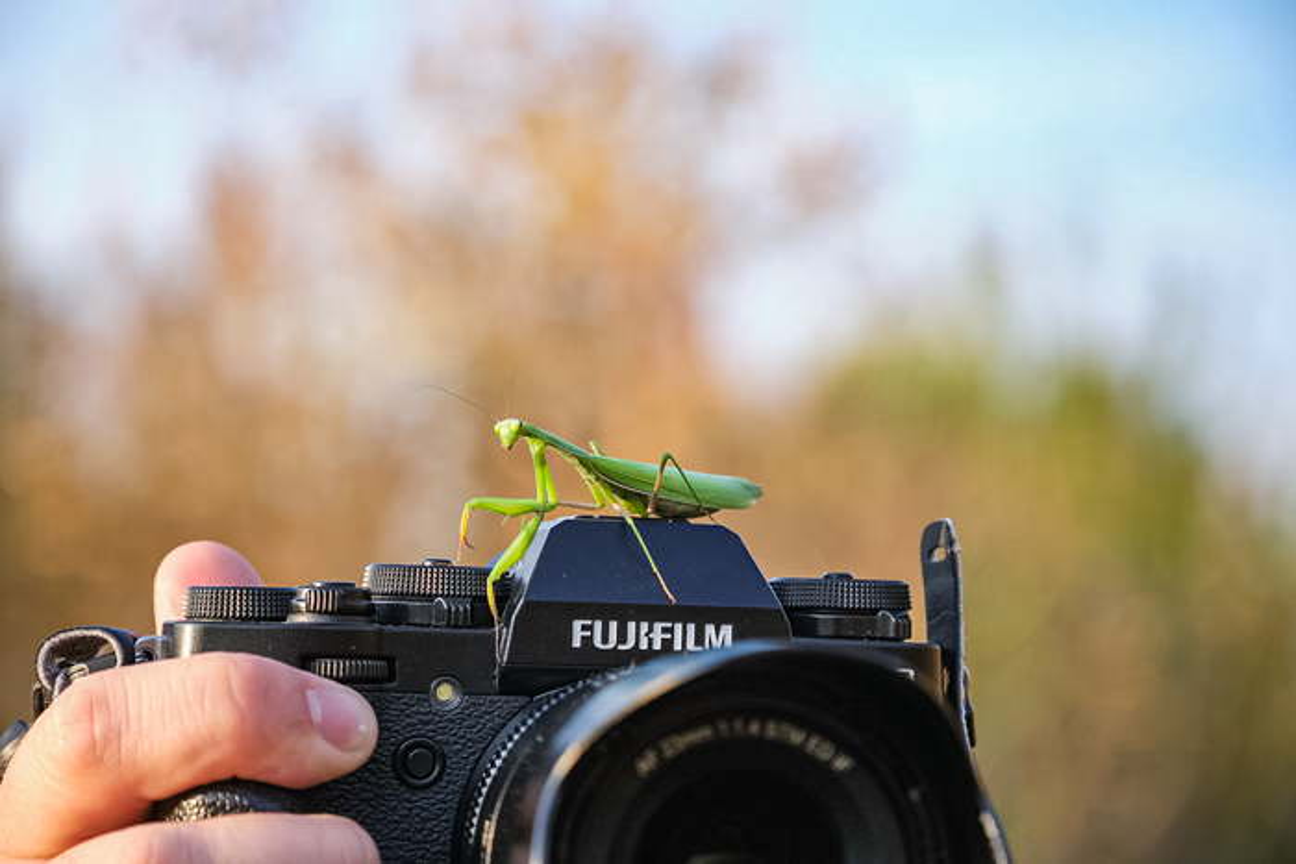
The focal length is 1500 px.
What's the camera depth reading for the praying mantis at pixel (604, 489)?
(1) 58cm
(2) 27cm
(3) 127cm
2

If you measured the knurled control dial at pixel (845, 607) with a tape, what would you get along its longest side? No need to be exact.
2cm

Measure the praying mantis at pixel (604, 489) to the knurled control dial at pixel (845, 607), straight line.
(1) 5cm
(2) 2cm
1

How far is the knurled control dial at pixel (845, 607) from me, looking through this camera?
(1) 44cm
(2) 25cm
2

